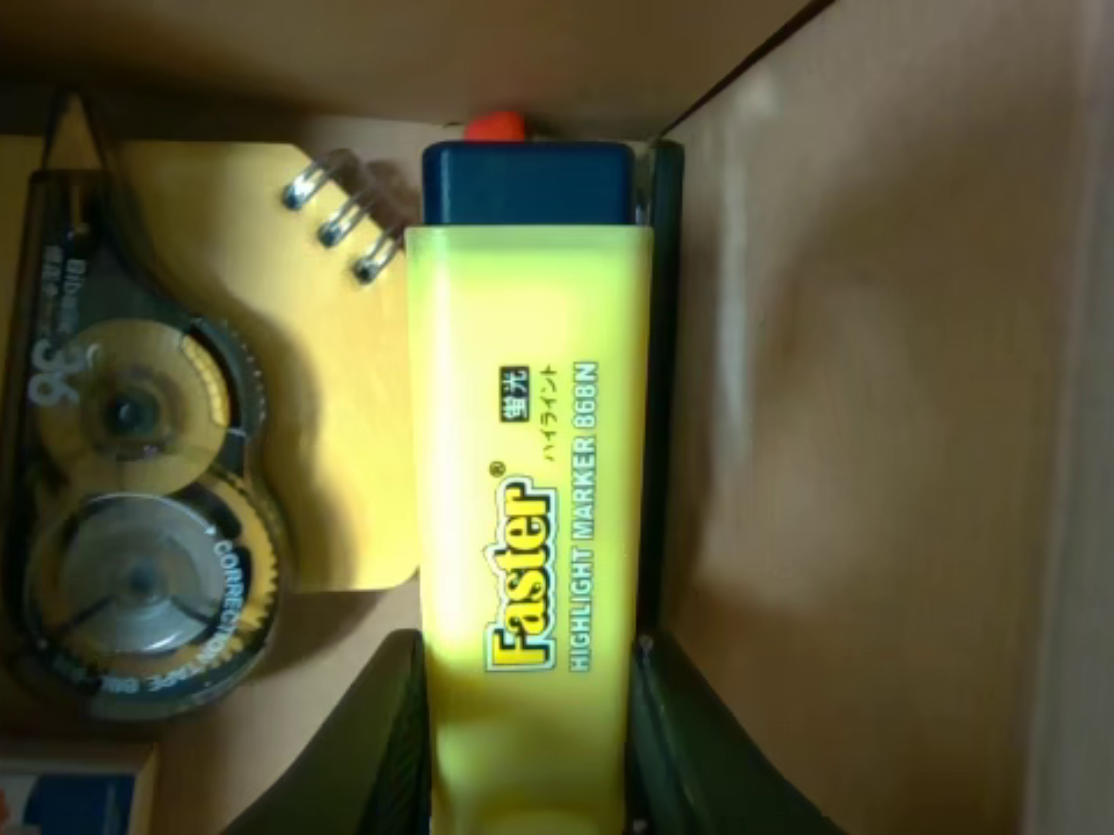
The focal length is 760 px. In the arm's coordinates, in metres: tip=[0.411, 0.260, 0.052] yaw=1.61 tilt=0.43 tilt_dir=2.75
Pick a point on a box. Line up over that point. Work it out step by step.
Box: at (959, 513)
Where the gripper would land: (516, 690)
Error right in the picture ≈ 0.034 m
Error up in the picture ≈ 0.028 m
Picture right, in the arm's axes = (cos(yaw), sin(yaw)) = (cos(1.61), sin(1.61)) = (-0.039, 0.999)
Picture up, in the arm's axes = (-sin(yaw), cos(yaw)) = (-0.999, -0.039)
Move = error right × picture right + error up × picture up = 0.034 × (-0.039, 0.999) + 0.028 × (-0.999, -0.039) = (-0.029, 0.033) m
Target = tip + move = (0.411, 0.260) + (-0.029, 0.033) = (0.382, 0.293) m
Distance to move = √((-0.029)² + 0.033²) = 0.044 m
Lined up before moving (within 0.02 m)? 0.044 ≥ 0.02, so no
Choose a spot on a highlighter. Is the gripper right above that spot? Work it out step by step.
Highlighter: at (527, 253)
Where the gripper would land: (516, 690)
Error right in the picture ≈ -0.003 m
Error up in the picture ≈ 0.051 m
Picture right, in the arm's axes = (cos(yaw), sin(yaw)) = (cos(1.61), sin(1.61)) = (-0.039, 0.999)
Picture up, in the arm's axes = (-sin(yaw), cos(yaw)) = (-0.999, -0.039)
Move = error right × picture right + error up × picture up = -0.003 × (-0.039, 0.999) + 0.051 × (-0.999, -0.039) = (-0.051, -0.005) m
Target = tip + move = (0.411, 0.260) + (-0.051, -0.005) = (0.360, 0.255) m
Distance to move = √((-0.051)² + (-0.005)²) = 0.051 m
Lined up (within 0.02 m)? 0.051 ≥ 0.02, so no
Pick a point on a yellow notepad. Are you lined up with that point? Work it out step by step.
Yellow notepad: at (258, 277)
Where the gripper would land: (516, 690)
Error right in the picture ≈ -0.037 m
Error up in the picture ≈ 0.056 m
Picture right, in the arm's axes = (cos(yaw), sin(yaw)) = (cos(1.61), sin(1.61)) = (-0.039, 0.999)
Picture up, in the arm's axes = (-sin(yaw), cos(yaw)) = (-0.999, -0.039)
Move = error right × picture right + error up × picture up = -0.037 × (-0.039, 0.999) + 0.056 × (-0.999, -0.039) = (-0.055, -0.039) m
Target = tip + move = (0.411, 0.260) + (-0.055, -0.039) = (0.356, 0.221) m
Distance to move = √((-0.055)² + (-0.039)²) = 0.067 m
Lined up (within 0.02 m)? 0.067 ≥ 0.02, so no
